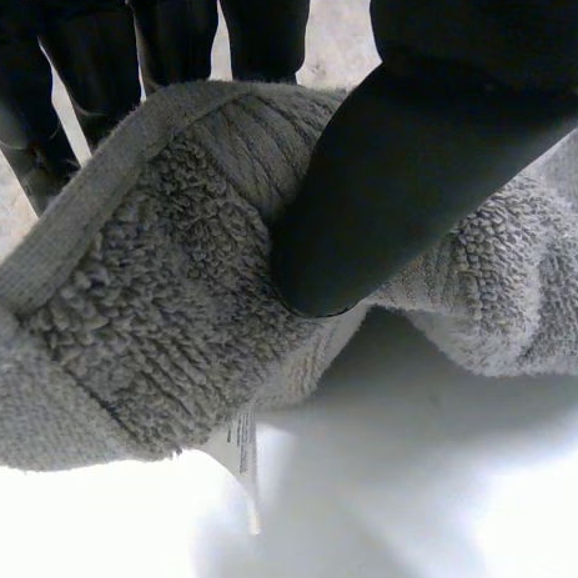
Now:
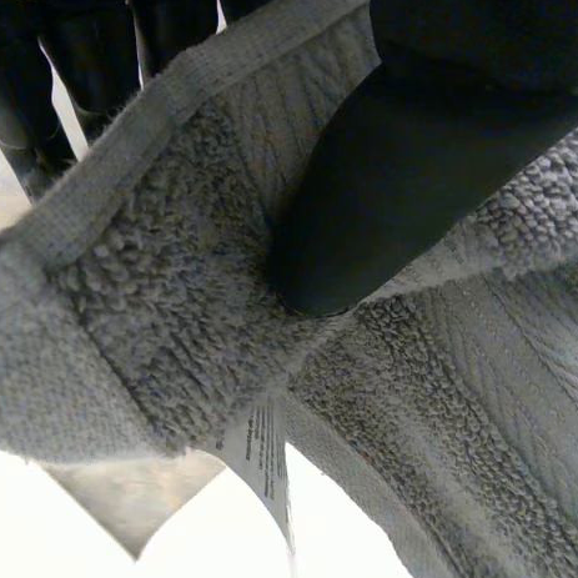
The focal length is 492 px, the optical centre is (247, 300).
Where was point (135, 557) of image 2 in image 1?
out of view
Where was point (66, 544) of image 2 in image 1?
out of view
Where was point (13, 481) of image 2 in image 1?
out of view
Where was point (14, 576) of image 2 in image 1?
out of view
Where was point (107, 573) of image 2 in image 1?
out of view
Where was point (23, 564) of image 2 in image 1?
out of view
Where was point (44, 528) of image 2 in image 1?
out of view
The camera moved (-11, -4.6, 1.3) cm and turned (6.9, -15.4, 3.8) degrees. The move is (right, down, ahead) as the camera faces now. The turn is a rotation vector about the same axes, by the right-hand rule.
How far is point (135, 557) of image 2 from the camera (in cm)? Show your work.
Match in image 1: out of view, so can't triangulate
Depth by eye ≈ 62.9 cm
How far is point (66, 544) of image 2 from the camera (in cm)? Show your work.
Match in image 1: out of view, so can't triangulate
Depth by eye ≈ 53.3 cm
